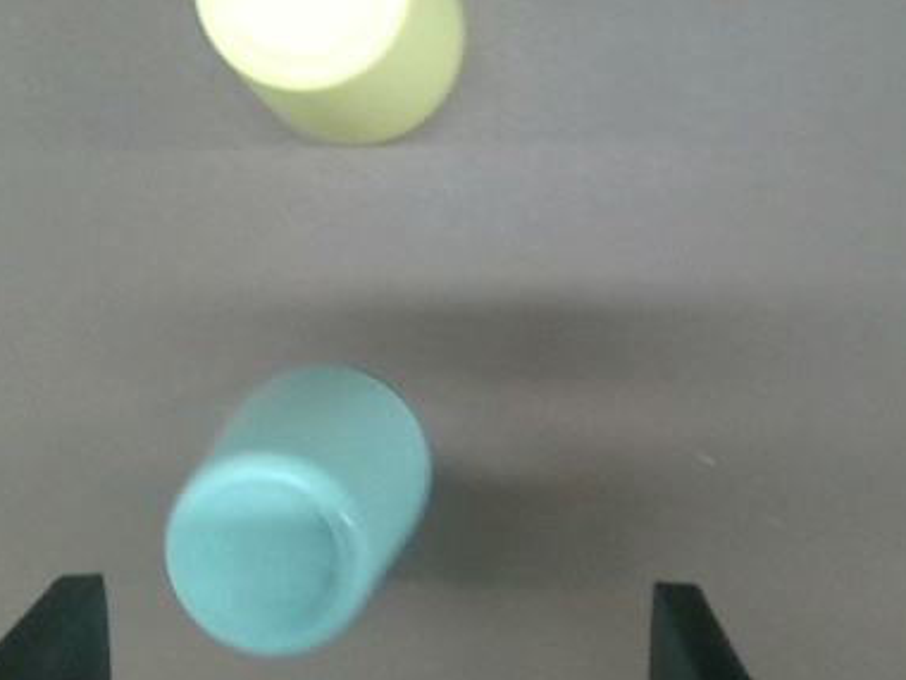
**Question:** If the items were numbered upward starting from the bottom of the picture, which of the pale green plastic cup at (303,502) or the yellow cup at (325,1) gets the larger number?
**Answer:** the yellow cup

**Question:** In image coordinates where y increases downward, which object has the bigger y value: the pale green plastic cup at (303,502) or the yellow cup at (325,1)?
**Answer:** the pale green plastic cup

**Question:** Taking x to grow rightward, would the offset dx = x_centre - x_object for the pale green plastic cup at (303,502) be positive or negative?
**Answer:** positive

